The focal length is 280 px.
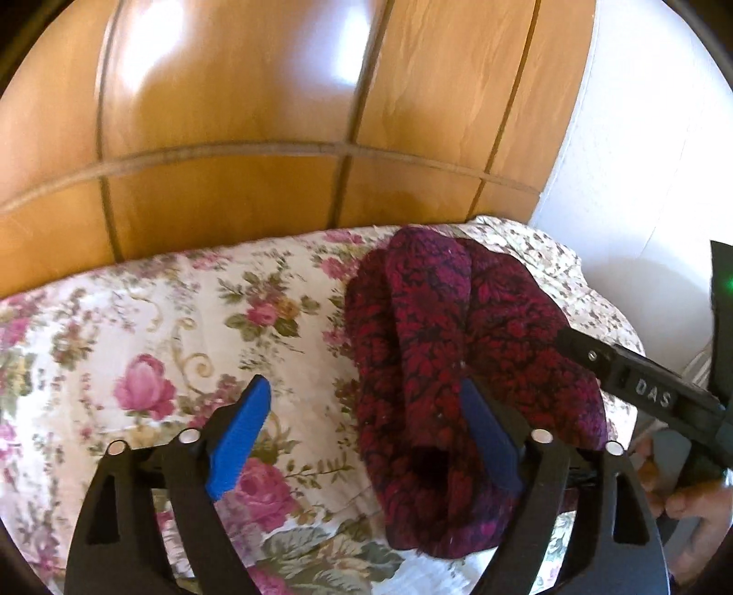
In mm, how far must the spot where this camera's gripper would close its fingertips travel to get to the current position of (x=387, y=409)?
39

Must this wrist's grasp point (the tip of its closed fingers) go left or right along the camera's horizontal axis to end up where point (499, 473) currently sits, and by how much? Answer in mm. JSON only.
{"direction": "right", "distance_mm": 42}

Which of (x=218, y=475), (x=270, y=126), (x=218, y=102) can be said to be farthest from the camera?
(x=270, y=126)

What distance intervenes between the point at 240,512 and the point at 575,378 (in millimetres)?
246

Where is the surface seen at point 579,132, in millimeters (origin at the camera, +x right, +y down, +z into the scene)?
(736, -604, 629)

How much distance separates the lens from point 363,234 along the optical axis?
1.606ft

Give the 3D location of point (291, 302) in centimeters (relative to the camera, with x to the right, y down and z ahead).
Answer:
(-8.6, -0.5, 31.6)

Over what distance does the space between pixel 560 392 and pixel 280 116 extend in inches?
18.19

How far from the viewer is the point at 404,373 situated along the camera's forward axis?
15.3 cm

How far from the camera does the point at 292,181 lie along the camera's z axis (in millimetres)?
424

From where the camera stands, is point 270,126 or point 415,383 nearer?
point 415,383

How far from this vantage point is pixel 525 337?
17.9 cm

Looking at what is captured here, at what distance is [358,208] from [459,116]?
0.990 feet

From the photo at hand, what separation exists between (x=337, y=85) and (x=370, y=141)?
0.123 m

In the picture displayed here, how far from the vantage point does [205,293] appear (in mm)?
292

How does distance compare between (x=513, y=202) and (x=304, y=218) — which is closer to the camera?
(x=304, y=218)

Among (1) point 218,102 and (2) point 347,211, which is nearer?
(1) point 218,102

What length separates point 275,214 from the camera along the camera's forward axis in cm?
44.9

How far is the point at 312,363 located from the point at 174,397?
133mm

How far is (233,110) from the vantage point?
11.67 inches

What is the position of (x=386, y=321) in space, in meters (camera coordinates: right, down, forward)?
(0.014, 0.010, 0.204)

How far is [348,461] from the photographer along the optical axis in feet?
0.629

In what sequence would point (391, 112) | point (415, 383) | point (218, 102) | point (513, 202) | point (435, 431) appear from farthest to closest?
point (513, 202) → point (391, 112) → point (218, 102) → point (415, 383) → point (435, 431)

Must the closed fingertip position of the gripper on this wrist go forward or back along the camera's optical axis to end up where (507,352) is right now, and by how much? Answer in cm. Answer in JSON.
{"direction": "forward", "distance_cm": 4.2}

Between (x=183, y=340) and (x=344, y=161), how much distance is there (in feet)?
1.241

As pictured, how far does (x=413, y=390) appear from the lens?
141 mm

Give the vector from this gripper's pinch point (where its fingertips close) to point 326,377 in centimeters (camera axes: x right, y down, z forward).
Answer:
(-3.5, 2.9, 11.8)
